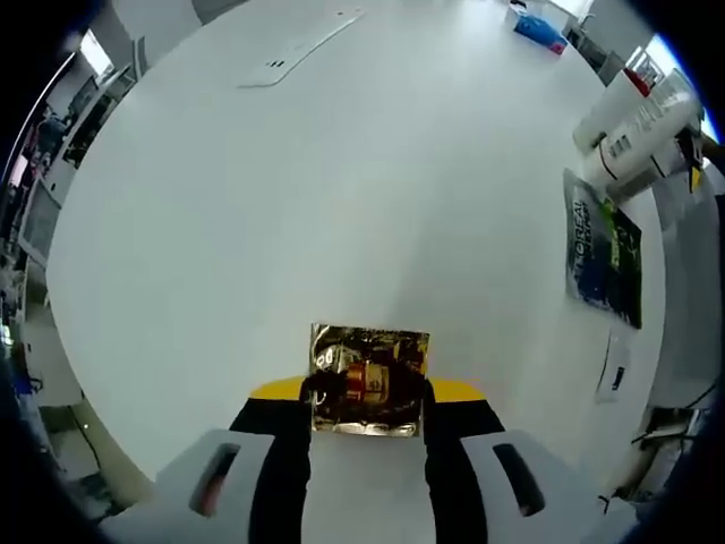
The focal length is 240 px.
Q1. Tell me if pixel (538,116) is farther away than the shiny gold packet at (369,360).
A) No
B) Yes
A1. B)

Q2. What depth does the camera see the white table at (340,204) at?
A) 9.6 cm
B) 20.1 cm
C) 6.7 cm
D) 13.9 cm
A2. D)

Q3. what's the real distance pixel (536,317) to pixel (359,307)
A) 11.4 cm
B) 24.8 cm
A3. A)

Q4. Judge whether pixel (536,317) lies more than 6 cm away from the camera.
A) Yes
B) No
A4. A)

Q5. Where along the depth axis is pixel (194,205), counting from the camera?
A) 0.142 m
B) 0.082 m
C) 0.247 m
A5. A)

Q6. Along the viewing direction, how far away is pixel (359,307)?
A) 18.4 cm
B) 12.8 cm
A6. B)

